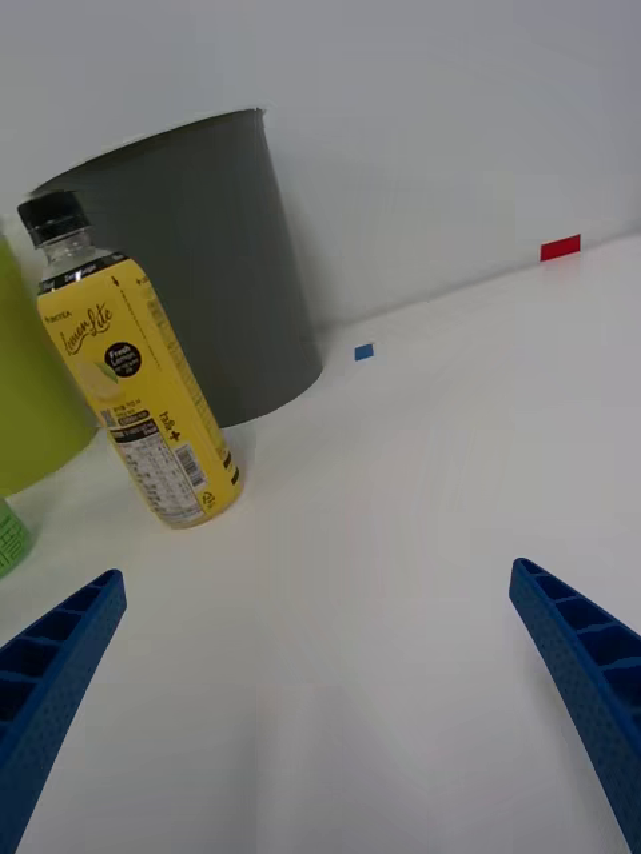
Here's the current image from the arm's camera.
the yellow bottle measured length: 8 in
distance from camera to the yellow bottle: 12 in
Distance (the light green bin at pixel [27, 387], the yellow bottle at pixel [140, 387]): 10 in
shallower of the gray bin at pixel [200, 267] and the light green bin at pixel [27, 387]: The gray bin
